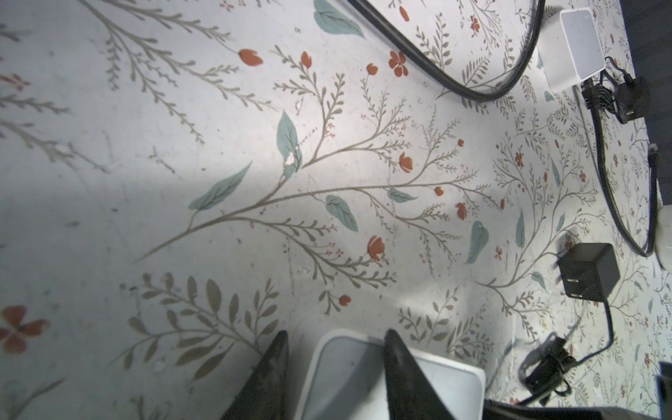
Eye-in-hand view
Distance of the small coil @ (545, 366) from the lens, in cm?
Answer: 18.6 cm
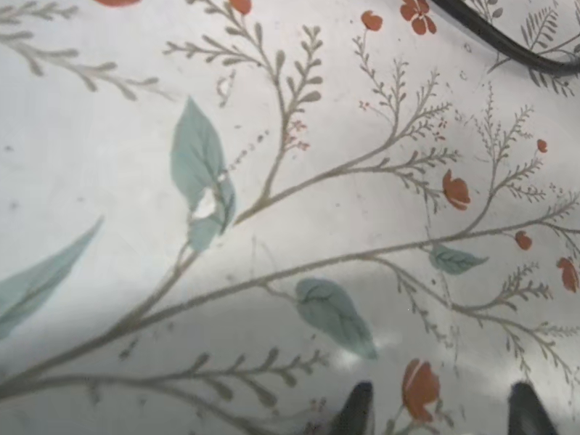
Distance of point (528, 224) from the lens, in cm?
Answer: 15.3 cm
